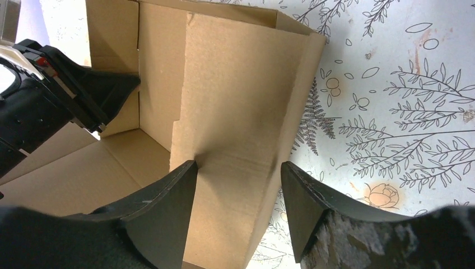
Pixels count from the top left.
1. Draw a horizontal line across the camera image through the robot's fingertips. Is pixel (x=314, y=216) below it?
Yes.
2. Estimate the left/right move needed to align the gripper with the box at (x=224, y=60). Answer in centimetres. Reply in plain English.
0.7 cm left, roughly.
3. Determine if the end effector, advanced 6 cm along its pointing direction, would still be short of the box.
no
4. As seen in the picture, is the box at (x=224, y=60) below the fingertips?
No.
